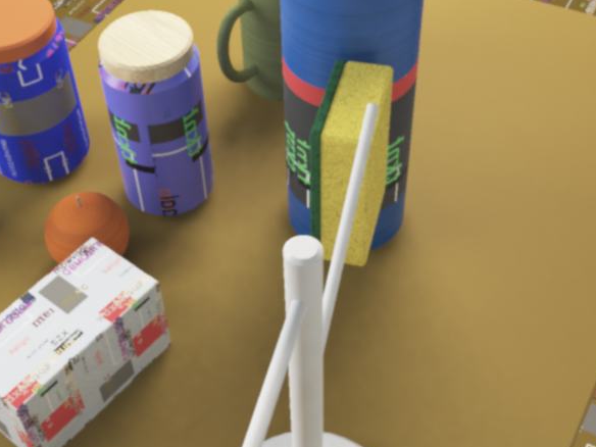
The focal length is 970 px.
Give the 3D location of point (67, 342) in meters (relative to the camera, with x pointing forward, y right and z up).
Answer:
(0.580, -0.140, -0.072)

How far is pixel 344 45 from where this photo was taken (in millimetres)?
570

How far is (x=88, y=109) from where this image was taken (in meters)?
0.826

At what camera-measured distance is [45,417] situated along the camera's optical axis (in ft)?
1.893

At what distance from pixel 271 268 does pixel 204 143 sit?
4.14 inches

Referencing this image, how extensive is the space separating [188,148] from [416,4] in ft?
0.673

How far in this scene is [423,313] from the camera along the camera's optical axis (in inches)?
26.62

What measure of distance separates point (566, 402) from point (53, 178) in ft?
1.369

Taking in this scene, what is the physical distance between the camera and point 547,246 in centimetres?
71.4

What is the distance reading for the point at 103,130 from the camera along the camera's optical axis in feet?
2.651

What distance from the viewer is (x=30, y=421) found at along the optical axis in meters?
0.566

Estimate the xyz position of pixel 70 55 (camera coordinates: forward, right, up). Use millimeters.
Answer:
(876, -209, 154)

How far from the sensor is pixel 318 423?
0.480 meters

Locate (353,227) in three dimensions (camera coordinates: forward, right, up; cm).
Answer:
(57.6, 3.3, -0.2)

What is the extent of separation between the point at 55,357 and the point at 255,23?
13.18 inches

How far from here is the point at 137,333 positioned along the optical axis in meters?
0.618
